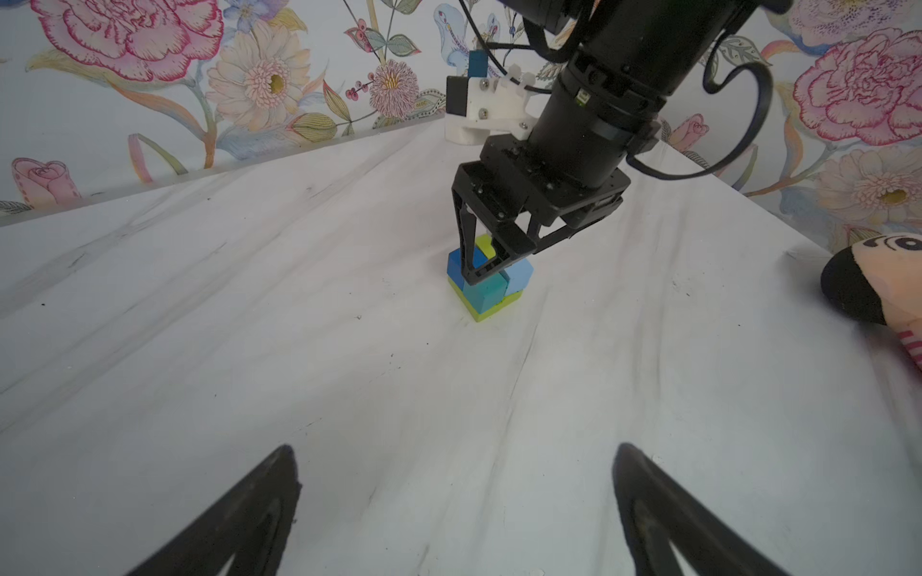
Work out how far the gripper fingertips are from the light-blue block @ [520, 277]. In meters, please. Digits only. 0.247
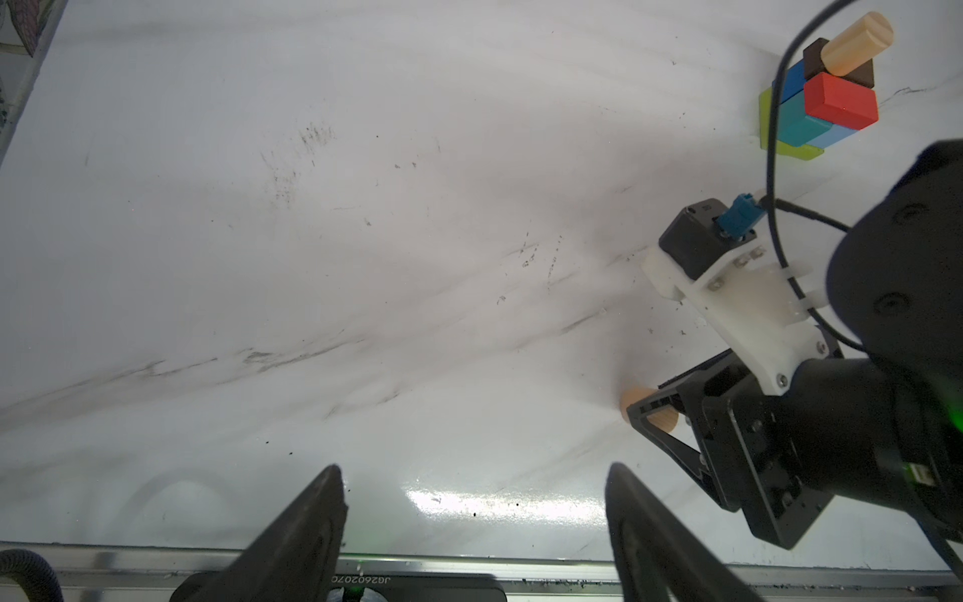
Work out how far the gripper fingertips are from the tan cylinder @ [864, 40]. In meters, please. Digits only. 0.431
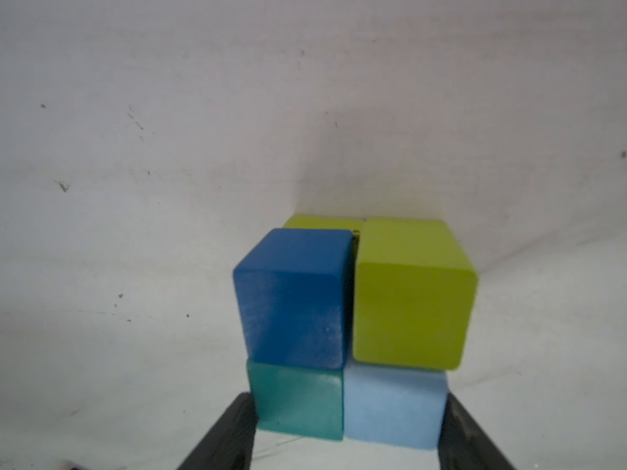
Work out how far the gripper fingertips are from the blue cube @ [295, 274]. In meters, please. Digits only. 0.049
